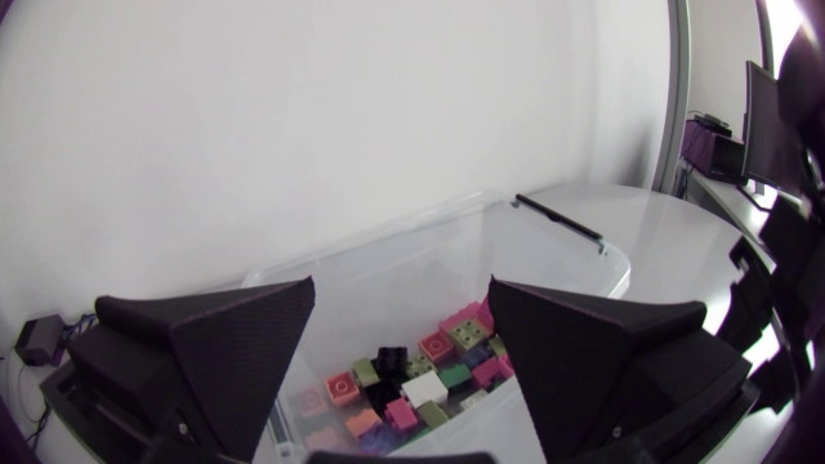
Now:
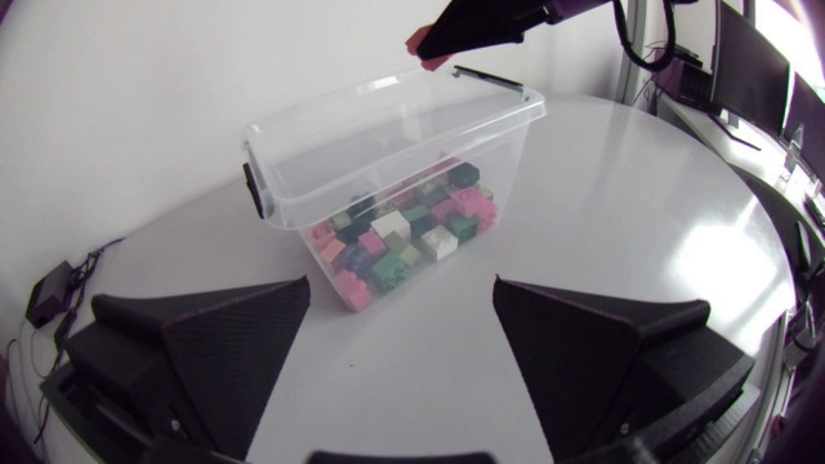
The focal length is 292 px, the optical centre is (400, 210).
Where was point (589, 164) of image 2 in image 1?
[636, 283]
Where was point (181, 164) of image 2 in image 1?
[182, 251]
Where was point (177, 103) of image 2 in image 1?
[178, 185]
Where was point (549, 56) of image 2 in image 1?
[588, 142]
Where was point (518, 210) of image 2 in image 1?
hidden
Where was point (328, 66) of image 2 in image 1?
[354, 161]
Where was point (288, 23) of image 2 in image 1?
[310, 106]
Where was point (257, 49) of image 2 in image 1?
[272, 134]
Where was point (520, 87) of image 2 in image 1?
[599, 240]
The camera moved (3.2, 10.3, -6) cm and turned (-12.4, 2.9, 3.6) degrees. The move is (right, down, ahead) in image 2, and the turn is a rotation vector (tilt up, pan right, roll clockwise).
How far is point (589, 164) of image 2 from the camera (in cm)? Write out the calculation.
Match in image 1: (636, 283)
Lens distortion: too large to triangulate
Estimated depth ~ 46.4 cm
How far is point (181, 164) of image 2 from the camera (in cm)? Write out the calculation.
Match in image 1: (182, 251)
Lens distortion: too large to triangulate
Estimated depth ~ 46.3 cm
